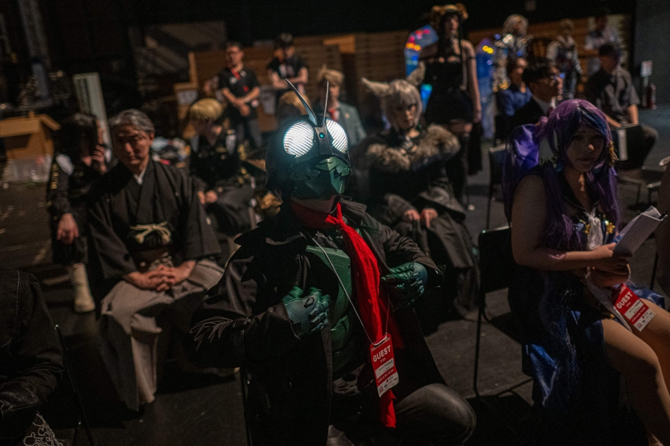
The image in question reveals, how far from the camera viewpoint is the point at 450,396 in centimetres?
187

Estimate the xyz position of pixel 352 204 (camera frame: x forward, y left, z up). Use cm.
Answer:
(192, -7, 7)

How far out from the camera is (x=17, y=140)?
6.21 metres

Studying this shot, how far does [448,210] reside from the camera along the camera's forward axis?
11.6 ft

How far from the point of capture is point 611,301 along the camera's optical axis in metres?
2.17

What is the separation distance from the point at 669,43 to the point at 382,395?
3937mm

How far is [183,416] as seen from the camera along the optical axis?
2.82m

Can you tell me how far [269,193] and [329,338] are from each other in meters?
2.35

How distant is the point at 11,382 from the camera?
165 centimetres

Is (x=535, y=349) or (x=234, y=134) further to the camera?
(x=234, y=134)

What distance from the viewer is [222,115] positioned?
4.48 m

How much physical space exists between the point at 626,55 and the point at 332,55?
225 inches

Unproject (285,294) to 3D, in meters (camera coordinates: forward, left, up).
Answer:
(1.67, 0.17, -0.24)

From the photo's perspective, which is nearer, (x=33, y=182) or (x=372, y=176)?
(x=372, y=176)

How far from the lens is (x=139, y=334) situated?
2.83m

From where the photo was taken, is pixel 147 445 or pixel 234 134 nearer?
pixel 147 445

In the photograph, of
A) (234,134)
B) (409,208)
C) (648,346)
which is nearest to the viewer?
(648,346)

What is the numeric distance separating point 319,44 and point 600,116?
28.1 feet

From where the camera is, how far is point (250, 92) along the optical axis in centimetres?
668

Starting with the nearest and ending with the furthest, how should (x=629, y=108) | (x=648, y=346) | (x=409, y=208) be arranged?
(x=648, y=346) → (x=409, y=208) → (x=629, y=108)

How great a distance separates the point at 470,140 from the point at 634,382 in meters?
3.74

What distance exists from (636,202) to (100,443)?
208 inches

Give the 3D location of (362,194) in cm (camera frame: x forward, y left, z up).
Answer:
(472, -26, 27)
